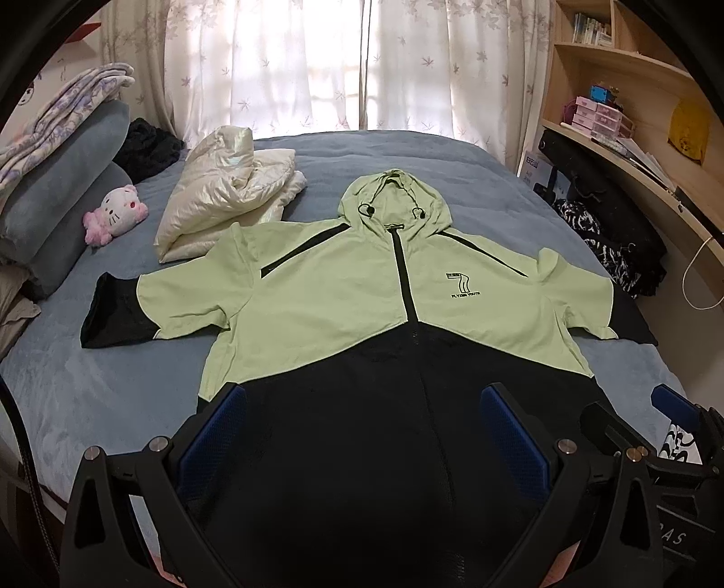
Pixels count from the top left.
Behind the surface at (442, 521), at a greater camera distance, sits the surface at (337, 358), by 15 cm.
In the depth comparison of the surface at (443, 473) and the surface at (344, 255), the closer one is the surface at (443, 473).
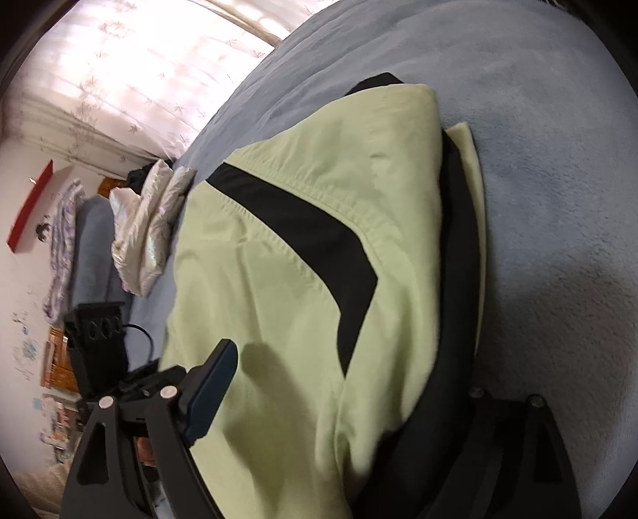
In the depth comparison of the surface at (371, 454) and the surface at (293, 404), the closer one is the surface at (371, 454).
